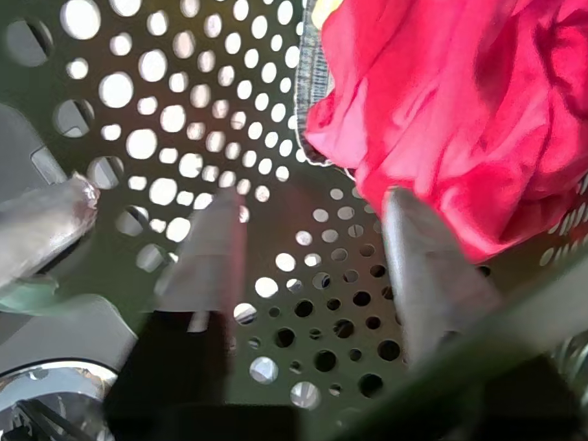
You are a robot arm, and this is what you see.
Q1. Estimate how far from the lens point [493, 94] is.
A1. 18.8 centimeters.

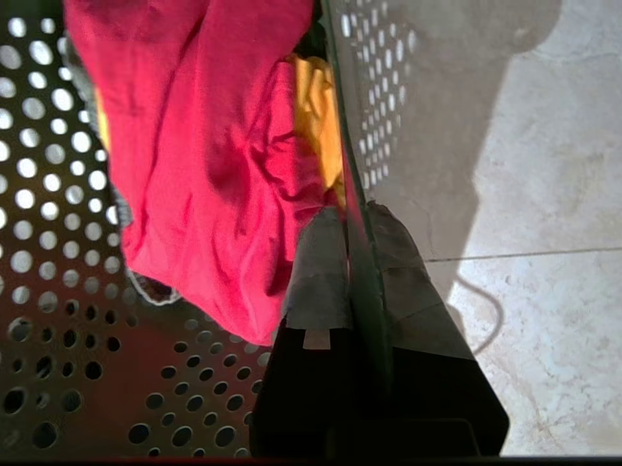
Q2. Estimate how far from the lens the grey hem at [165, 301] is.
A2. 43.7 centimeters.

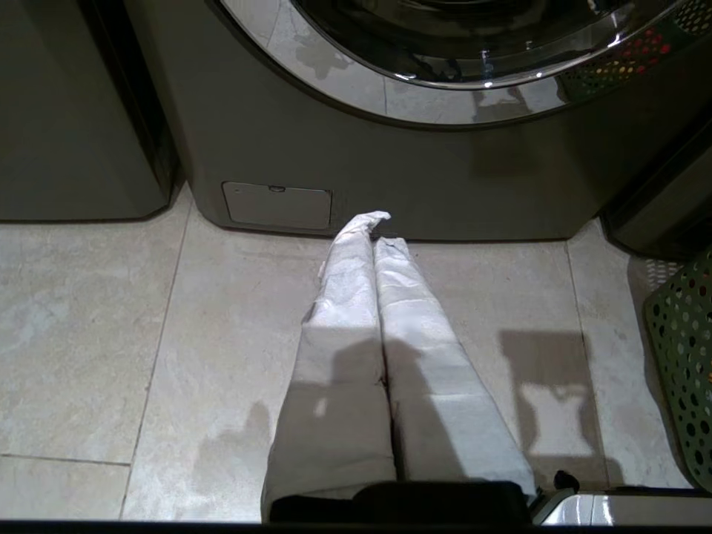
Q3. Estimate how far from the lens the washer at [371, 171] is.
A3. 67.7 centimeters.

